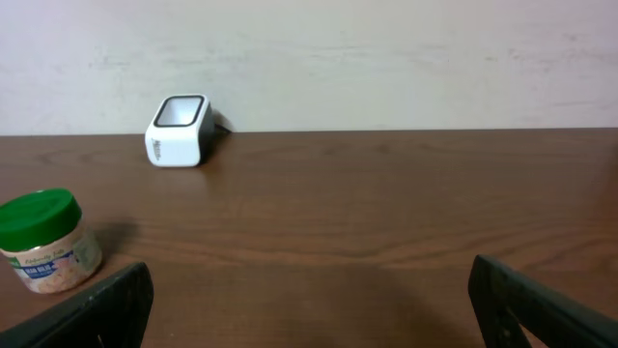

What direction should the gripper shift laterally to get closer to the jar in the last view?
left
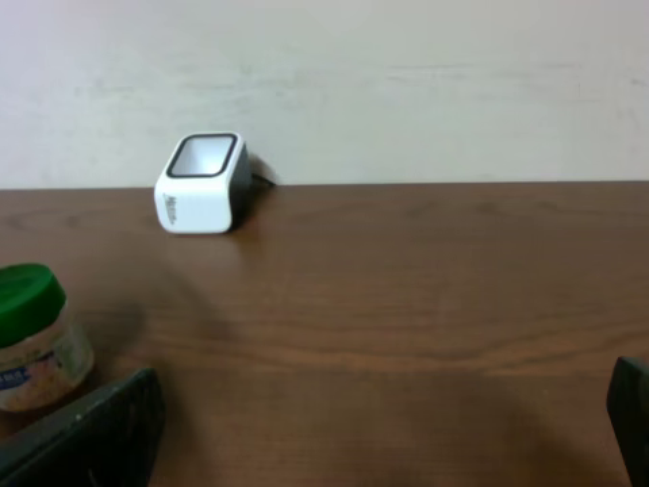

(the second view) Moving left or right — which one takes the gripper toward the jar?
left
